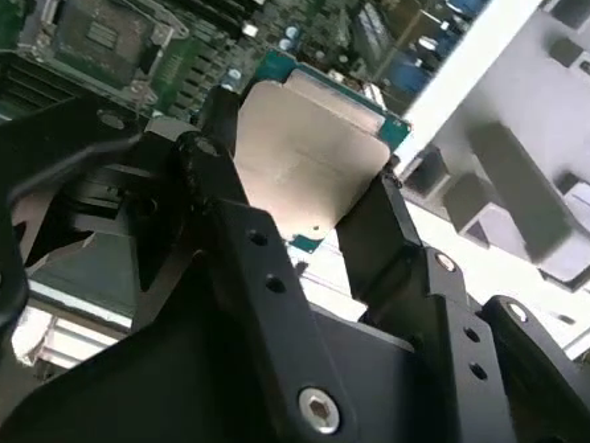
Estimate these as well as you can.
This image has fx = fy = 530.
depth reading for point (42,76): 14.2 in
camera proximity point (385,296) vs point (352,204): point (385,296)
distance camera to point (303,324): 2.9 in
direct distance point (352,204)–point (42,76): 12.0 in
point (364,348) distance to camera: 3.4 in
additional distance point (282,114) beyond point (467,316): 1.3 in
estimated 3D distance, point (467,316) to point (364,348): 1.0 in
